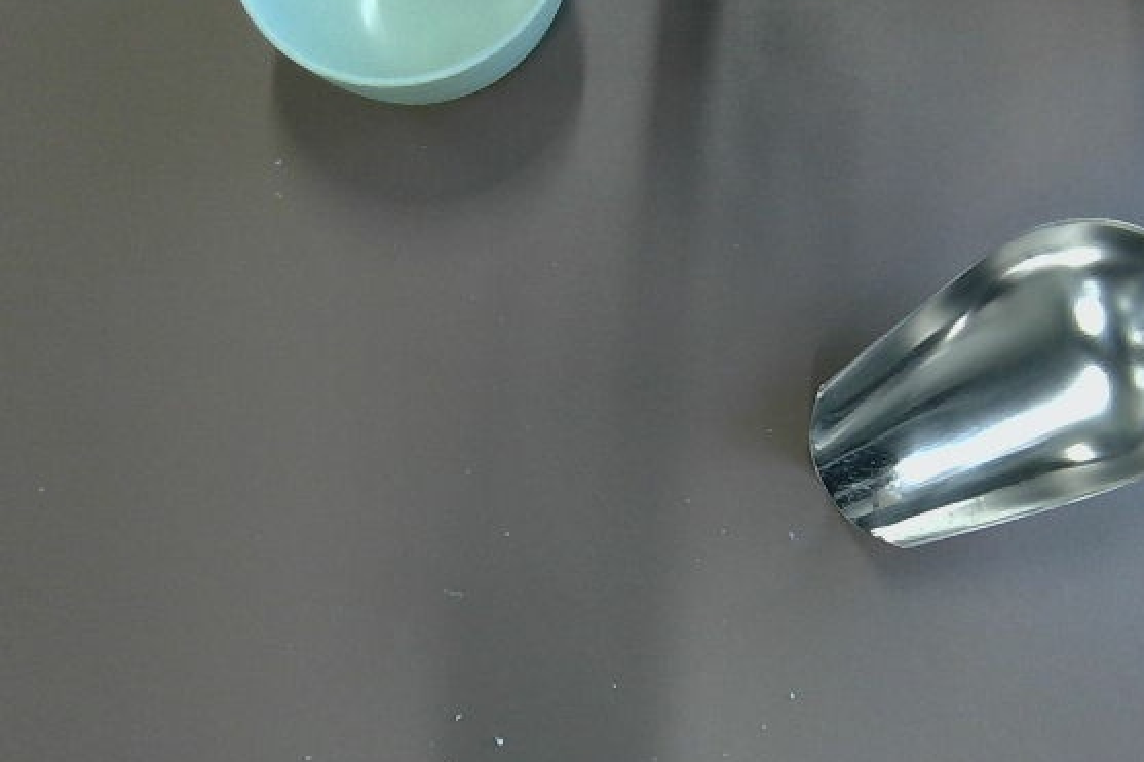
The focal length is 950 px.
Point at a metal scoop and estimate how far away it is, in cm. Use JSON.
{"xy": [1025, 393], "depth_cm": 35.6}
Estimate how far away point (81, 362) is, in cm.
40.9
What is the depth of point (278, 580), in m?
0.394
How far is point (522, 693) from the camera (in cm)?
38.3
